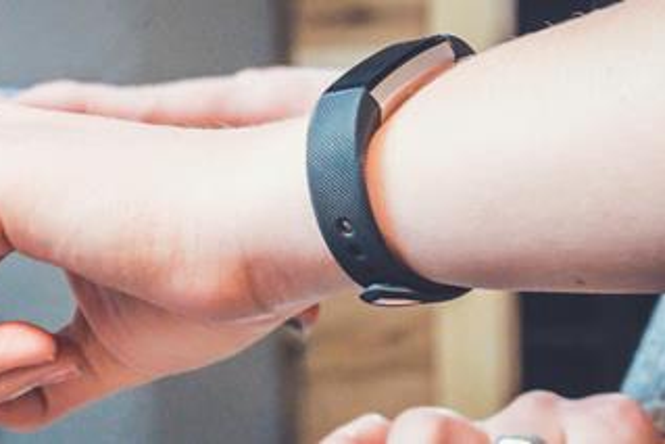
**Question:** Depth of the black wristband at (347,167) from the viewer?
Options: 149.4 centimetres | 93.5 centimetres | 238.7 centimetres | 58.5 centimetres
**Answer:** 58.5 centimetres

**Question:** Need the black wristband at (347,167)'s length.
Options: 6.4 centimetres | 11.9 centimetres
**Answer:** 6.4 centimetres

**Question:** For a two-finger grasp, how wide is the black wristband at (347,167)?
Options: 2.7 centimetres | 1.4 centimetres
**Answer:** 1.4 centimetres

